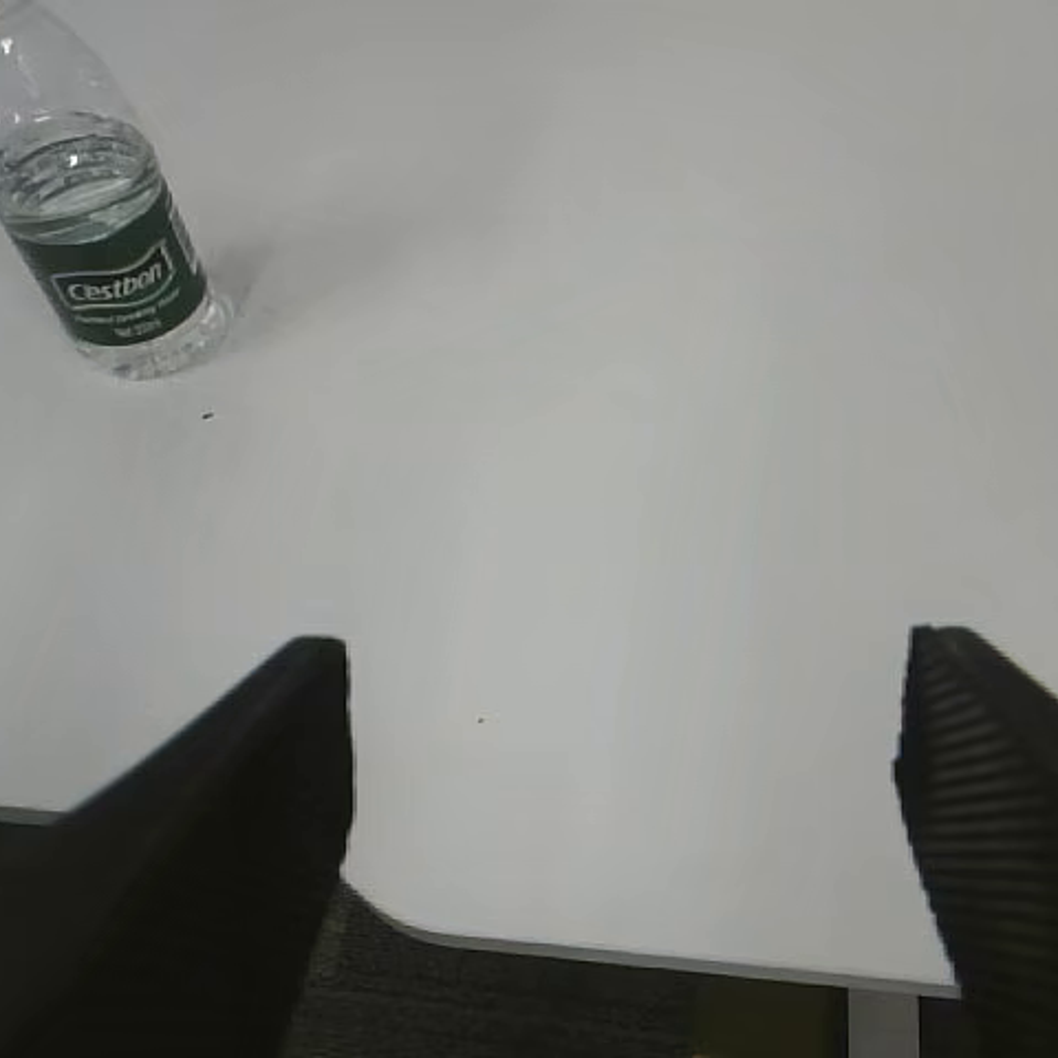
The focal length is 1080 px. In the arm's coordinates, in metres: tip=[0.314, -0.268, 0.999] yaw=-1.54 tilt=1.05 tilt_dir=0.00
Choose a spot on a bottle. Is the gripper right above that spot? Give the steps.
Bottle: pixel (62, 159)
Going straight down, the gripper lands: below the picture
Gap right in the picture ≈ -0.185 m
Gap up in the picture ≈ 0.268 m
Picture right, in the arm's axes = (cos(yaw), sin(yaw)) = (cos(-1.54), sin(-1.54)) = (0.031, -1.000)
Picture up, in the arm's axes = (-sin(yaw), cos(yaw)) = (1.000, 0.031)
Move = gap right · picture right + gap up · picture up = -0.185 · (0.031, -1.000) + 0.268 · (1.000, 0.031) = (0.262, 0.193) m
New position = tip + move = (0.314, -0.268) + (0.262, 0.193) = (0.576, -0.075) m
Length of the move = √(0.262² + 0.193²) = 0.325 m
Lined up (within 0.02 m)? 0.325 ≥ 0.02, so no
